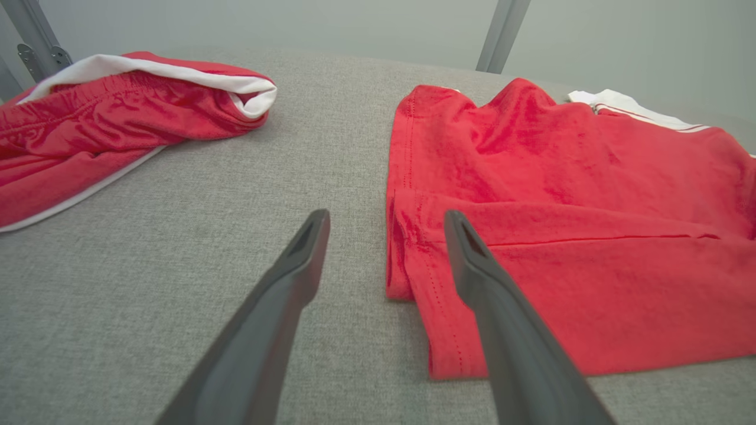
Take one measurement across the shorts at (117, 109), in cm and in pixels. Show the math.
Real size ≈ 7.4 cm
Edges: (94, 55), (140, 163)
Size in pixels = sqrt((140 - 94)^2 + (163 - 55)^2) = 117 px
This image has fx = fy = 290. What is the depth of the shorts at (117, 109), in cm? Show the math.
Depth = focal length * real size / size in pixels = 290 * 7.4 / 117 = 18.3 cm
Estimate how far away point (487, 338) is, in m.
0.071
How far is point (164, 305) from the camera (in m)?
0.135
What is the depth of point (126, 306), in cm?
13.2
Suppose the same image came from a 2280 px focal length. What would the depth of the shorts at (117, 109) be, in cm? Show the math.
Depth = focal length * real size / size in pixels = 2280 * 7.4 / 117 = 144.2 cm
